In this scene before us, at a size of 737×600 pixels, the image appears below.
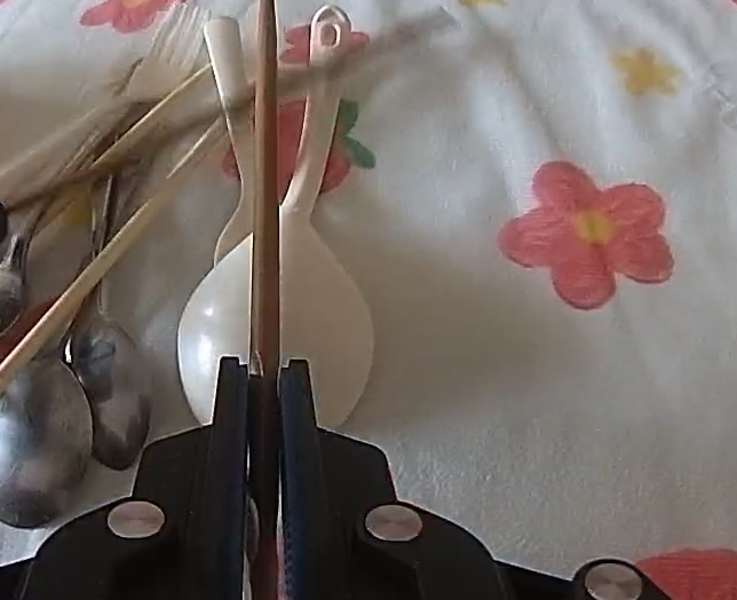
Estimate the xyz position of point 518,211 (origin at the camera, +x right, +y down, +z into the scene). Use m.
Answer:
(0.049, -0.028, 0.224)

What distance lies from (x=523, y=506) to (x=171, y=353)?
0.110 metres

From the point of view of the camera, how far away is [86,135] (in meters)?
0.261

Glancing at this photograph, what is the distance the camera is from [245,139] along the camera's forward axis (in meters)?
0.249

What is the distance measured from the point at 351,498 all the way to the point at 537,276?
0.132 m

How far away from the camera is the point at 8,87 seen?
0.939 feet

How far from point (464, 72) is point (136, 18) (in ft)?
0.529

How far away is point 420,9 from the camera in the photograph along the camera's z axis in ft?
0.946

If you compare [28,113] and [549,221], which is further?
[28,113]

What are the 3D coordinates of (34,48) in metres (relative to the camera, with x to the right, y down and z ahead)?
(-0.163, -0.122, 0.303)

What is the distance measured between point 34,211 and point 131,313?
2.59 inches

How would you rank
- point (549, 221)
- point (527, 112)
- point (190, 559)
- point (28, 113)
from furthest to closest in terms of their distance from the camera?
1. point (28, 113)
2. point (527, 112)
3. point (549, 221)
4. point (190, 559)

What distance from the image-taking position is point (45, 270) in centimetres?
22.4

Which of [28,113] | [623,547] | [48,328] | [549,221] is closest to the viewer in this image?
[623,547]

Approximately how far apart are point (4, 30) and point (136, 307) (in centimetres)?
21.2

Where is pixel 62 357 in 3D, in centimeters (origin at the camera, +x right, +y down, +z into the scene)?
(-8.9, 1.9, 19.4)

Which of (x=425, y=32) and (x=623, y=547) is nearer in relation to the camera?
(x=623, y=547)

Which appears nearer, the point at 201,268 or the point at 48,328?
the point at 48,328

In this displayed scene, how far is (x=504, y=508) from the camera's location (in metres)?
0.173

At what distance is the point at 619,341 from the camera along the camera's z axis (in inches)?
7.67

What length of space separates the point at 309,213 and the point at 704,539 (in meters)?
0.155

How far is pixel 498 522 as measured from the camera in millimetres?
171

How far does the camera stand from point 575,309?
7.95 inches
